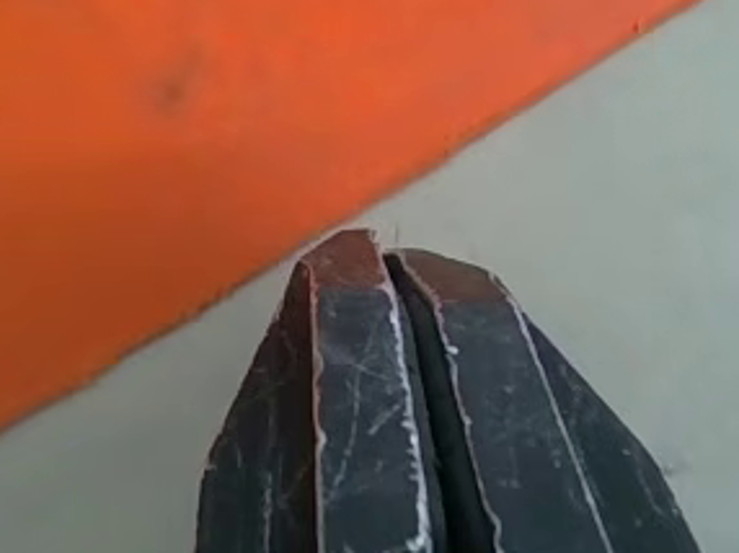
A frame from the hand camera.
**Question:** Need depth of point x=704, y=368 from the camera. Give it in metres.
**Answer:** Approximately 0.112 metres.

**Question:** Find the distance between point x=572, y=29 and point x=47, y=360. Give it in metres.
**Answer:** Approximately 0.073 metres.

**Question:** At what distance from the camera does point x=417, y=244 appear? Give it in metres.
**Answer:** Approximately 0.112 metres.

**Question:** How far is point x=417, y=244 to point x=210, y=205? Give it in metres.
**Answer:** Approximately 0.023 metres.

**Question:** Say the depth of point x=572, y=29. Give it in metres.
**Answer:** Approximately 0.125 metres.

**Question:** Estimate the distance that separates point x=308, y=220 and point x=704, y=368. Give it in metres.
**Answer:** Approximately 0.045 metres.

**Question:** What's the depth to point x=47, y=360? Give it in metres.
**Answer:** Approximately 0.103 metres.

